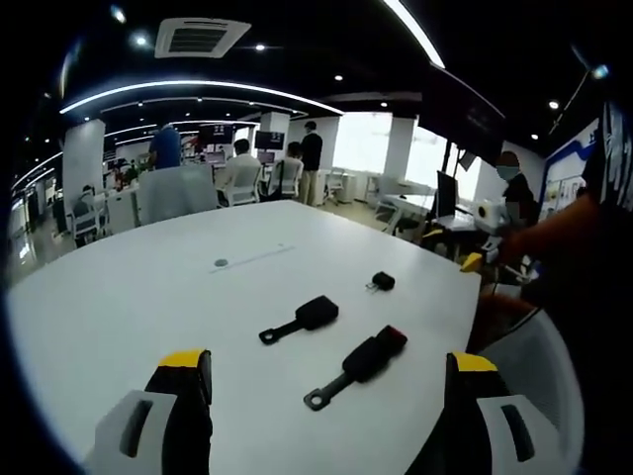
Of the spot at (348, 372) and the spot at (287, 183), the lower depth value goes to the spot at (348, 372).
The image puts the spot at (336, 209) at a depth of 4.32 m.
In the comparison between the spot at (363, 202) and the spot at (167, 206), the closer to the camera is the spot at (167, 206).
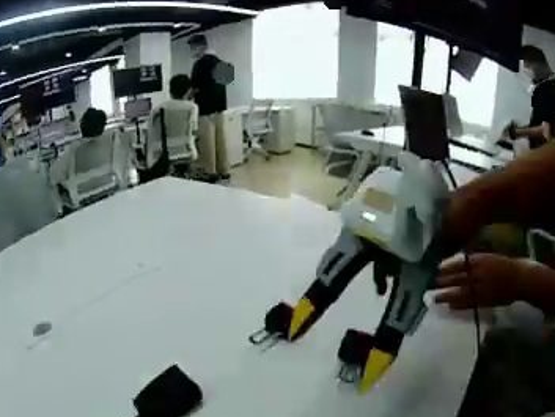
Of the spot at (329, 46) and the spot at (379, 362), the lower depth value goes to the spot at (379, 362).
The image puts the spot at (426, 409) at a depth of 0.33 m.
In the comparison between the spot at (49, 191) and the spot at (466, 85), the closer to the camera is the spot at (49, 191).
